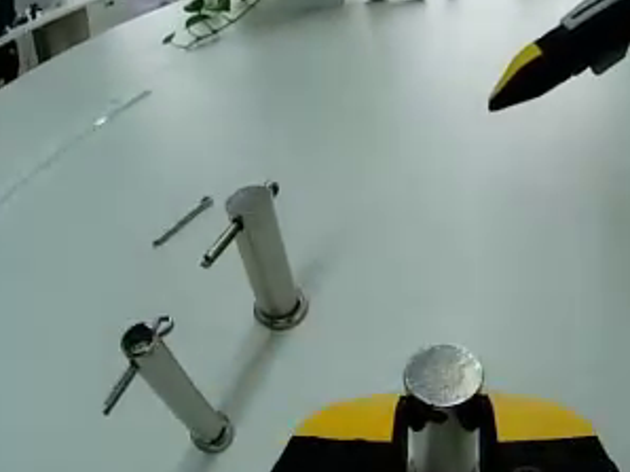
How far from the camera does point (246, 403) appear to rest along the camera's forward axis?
0.177 meters

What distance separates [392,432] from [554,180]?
23.2 centimetres

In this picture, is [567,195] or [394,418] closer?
[394,418]

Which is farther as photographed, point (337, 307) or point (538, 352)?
point (337, 307)

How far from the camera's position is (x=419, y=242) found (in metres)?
0.235

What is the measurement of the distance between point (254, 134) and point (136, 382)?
23.1 cm

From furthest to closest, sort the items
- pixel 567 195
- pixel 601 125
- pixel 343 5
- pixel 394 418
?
pixel 343 5, pixel 601 125, pixel 567 195, pixel 394 418

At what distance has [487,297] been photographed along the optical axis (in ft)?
0.650

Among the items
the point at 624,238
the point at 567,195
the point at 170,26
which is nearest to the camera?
the point at 624,238

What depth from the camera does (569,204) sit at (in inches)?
9.37

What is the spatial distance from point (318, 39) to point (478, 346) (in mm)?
520

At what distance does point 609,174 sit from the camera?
0.255 metres

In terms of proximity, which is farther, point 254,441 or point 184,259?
point 184,259

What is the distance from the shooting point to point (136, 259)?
0.855ft

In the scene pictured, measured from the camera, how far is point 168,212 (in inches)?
11.60

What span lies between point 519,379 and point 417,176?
15.9cm

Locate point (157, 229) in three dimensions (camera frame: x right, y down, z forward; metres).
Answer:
(-0.104, -0.003, 0.282)

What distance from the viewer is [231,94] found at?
1.483 ft

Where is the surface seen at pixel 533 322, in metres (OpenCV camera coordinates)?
(0.096, 0.041, 0.181)

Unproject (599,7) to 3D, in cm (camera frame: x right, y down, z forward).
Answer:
(15.7, -13.3, 19.4)

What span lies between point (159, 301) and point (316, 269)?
8.8cm

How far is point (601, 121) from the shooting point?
31.3 centimetres

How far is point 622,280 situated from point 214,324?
0.205 m
